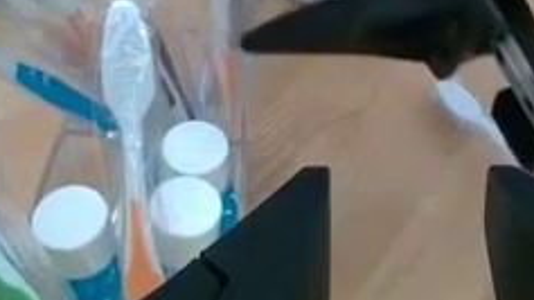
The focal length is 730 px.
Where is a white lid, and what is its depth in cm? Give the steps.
Position in the image: (73, 233)
Edge pixels: (55, 190), (95, 271)
Size in pixels = √((95 − 55)² + (271 − 190)²) = 90 px
Actual size ≈ 2.8 cm
Depth = focal length × actual size ÷ size in pixels = 730 × 2.8 ÷ 90 = 22.7 cm
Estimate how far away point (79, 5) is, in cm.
22.6
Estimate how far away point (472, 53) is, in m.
0.24
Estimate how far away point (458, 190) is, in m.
0.36
